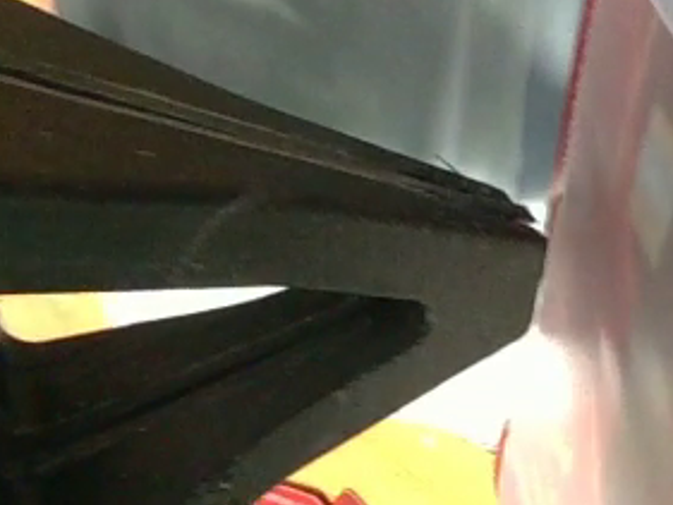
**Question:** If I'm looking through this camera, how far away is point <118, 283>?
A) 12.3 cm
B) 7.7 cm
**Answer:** B

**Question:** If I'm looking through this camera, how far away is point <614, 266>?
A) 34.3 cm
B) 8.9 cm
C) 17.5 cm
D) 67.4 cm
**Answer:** B

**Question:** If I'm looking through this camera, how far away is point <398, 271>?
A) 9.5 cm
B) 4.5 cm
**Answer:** A

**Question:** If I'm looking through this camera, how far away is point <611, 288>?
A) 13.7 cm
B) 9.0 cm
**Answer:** B

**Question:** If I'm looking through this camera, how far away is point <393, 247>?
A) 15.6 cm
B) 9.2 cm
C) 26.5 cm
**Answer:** B

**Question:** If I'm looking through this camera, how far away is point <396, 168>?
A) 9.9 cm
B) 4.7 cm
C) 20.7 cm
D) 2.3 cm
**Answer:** A

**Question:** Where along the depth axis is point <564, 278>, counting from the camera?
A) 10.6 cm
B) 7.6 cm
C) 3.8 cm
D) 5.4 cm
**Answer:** A

